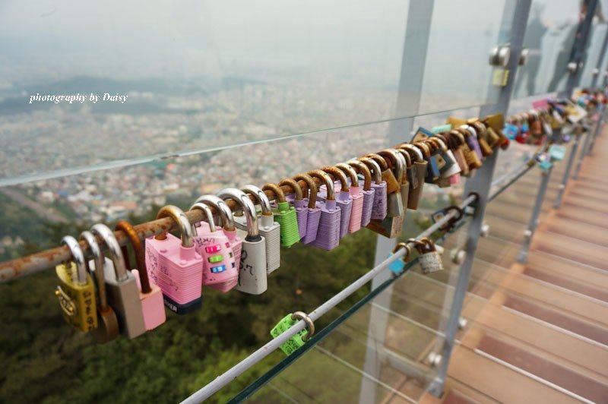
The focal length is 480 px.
**How wide is the green plastic lock seen at <292, 339>, for grasping purposes?**
Around 1.3 inches, I'd say.

**need width of the pink padlock seen at <175, 264>**
It's about 1.5 inches across.

**What is the depth value of the silver padlock seen at <121, 285>?**
I'd say 11.7 inches.

